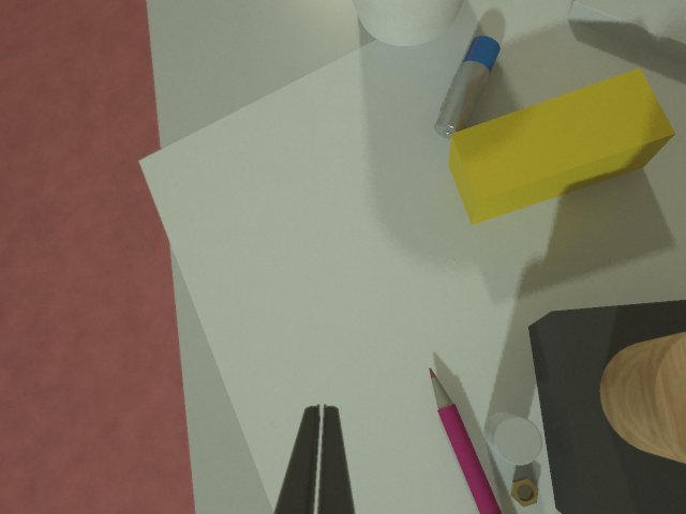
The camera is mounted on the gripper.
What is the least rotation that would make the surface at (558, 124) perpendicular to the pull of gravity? 0 deg.
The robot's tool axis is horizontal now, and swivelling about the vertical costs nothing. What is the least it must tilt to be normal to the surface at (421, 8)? 7 deg.
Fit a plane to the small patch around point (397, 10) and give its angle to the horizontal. 83 deg.
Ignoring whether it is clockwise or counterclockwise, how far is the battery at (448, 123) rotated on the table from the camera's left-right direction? 66 deg.
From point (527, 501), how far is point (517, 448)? 43 mm.
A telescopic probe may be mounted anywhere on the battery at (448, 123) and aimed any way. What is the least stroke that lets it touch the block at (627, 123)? 9 mm.
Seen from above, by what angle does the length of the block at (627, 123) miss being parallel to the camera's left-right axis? 17 deg.
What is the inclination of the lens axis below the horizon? 74 deg.
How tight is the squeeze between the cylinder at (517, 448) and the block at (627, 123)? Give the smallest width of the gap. 84 mm.
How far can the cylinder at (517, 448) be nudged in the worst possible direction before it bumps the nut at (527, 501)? 11 mm.
